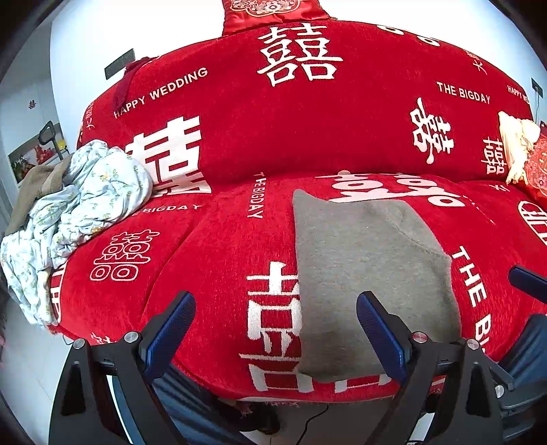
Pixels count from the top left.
[request] Give me the direct distance from the grey garment near column 365, row 270 to the red sofa seat near column 212, row 274. (in meters) Answer in a sentence.
[reply] The direct distance between the grey garment near column 365, row 270 and the red sofa seat near column 212, row 274 works out to 0.227 m.
[request] Which is closer to where the photo was taken from, the grey garment near column 365, row 270 or the red sofa seat near column 212, row 274? Answer in a sentence.
[reply] The grey garment near column 365, row 270 and the red sofa seat near column 212, row 274 differ in depth, and the closer of them is the grey garment.
[request] please estimate depth for the spot at column 251, row 228
(in meters) Answer in a sentence.
[reply] In this image, the depth of the spot at column 251, row 228 is roughly 0.397 m.
[request] Say how far the spot at column 251, row 228 is from the spot at column 381, row 331. (in meters) Answer in a sentence.
[reply] From the spot at column 251, row 228 to the spot at column 381, row 331 it is 0.335 m.
[request] How far does the spot at column 256, row 362 lie from the point of view of this shot (meters)? Answer in a sentence.
[reply] Seen from the camera, the spot at column 256, row 362 lies at a depth of 0.236 m.
